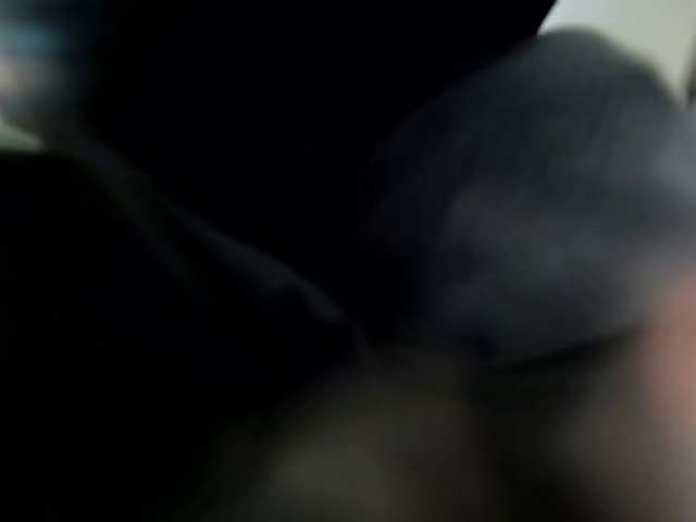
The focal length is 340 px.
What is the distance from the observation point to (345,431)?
0.382 feet

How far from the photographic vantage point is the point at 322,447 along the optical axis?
11.5 cm

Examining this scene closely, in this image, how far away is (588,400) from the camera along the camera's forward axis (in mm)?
118

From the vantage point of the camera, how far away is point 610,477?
0.10m

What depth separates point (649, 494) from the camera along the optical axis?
0.10 m

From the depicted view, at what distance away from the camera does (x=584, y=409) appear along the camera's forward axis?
11.6 cm

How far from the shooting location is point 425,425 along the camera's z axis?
0.12 metres

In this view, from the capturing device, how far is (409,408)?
12.1 centimetres
